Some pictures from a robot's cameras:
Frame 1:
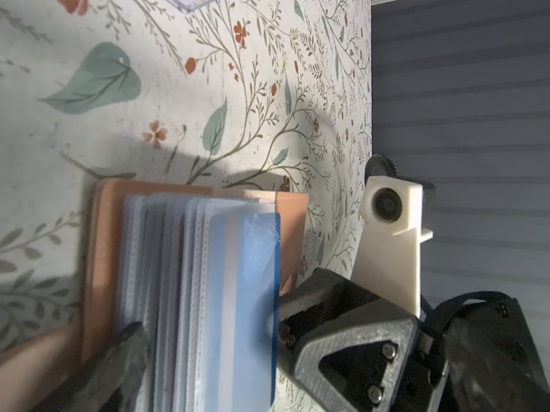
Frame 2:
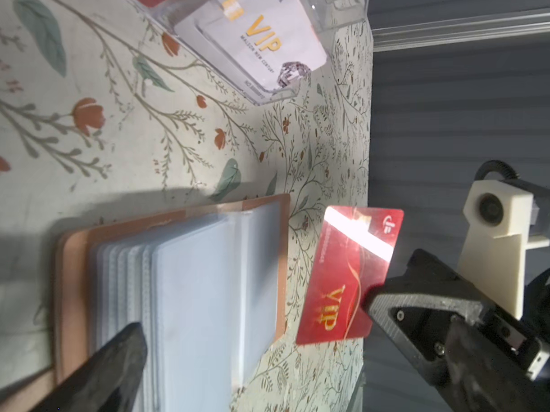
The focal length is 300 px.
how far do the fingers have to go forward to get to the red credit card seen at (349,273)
about 7.3cm
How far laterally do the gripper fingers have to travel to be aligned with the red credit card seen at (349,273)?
right 3.4cm
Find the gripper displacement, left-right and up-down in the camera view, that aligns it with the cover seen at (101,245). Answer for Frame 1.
left 6.0cm; up 2.4cm
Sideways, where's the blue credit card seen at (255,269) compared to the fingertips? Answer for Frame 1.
left 1.6cm
